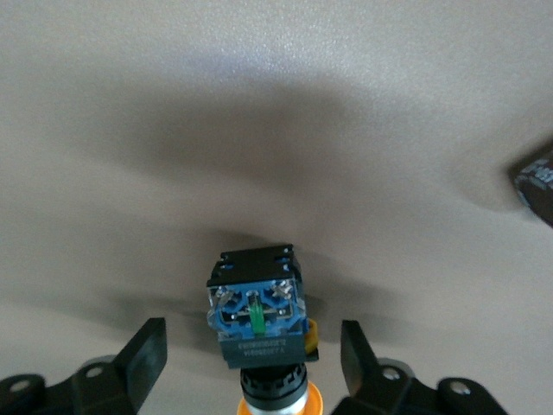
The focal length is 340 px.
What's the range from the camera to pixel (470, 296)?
153 mm.

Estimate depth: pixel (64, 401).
102 mm.

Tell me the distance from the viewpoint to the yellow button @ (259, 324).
126 mm.

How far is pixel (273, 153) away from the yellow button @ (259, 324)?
66 mm.

